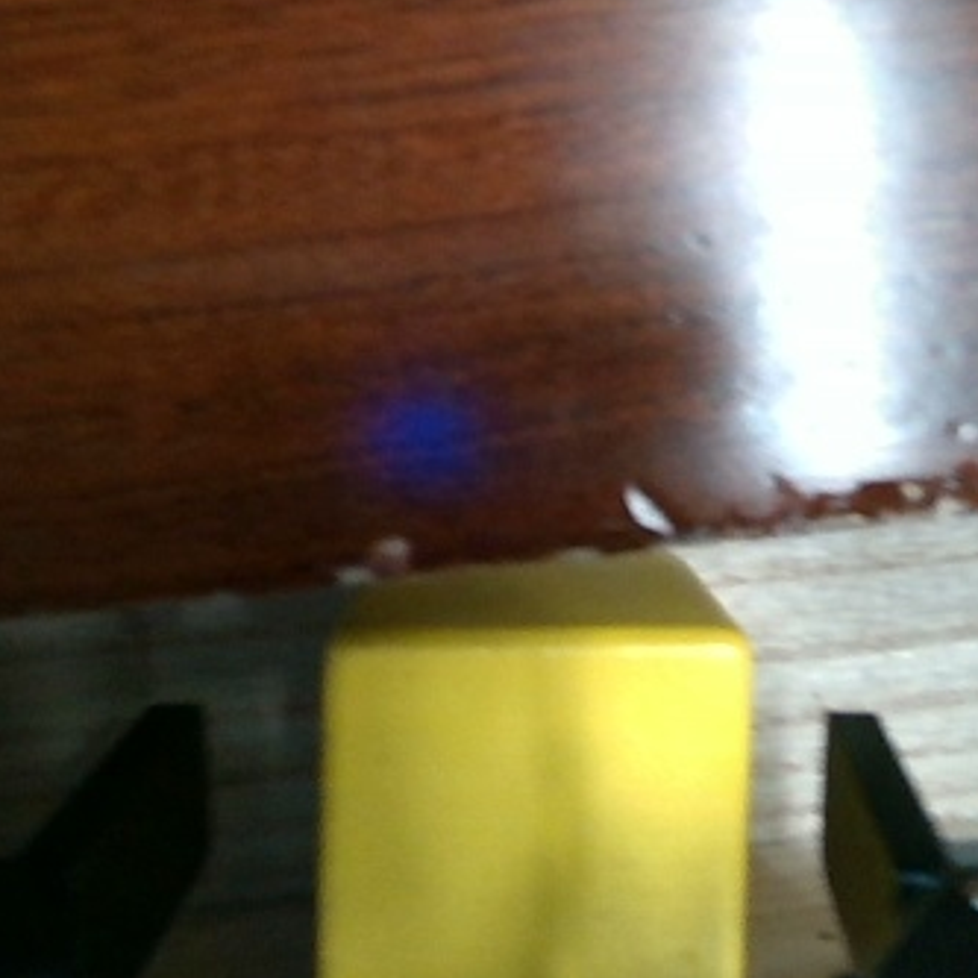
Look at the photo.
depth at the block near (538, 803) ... 5.1in.
